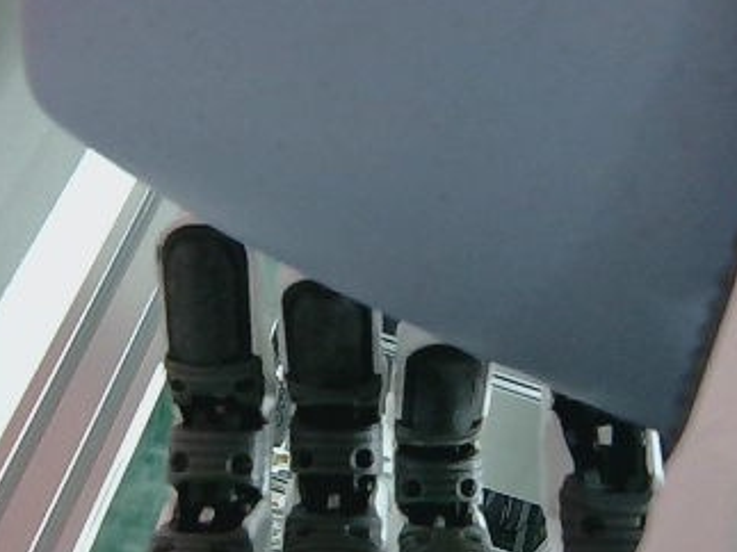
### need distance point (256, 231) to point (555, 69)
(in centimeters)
4.1 centimetres

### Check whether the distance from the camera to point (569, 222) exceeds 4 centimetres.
yes

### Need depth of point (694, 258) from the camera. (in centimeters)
10.0 centimetres

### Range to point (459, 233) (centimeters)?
11.5 centimetres

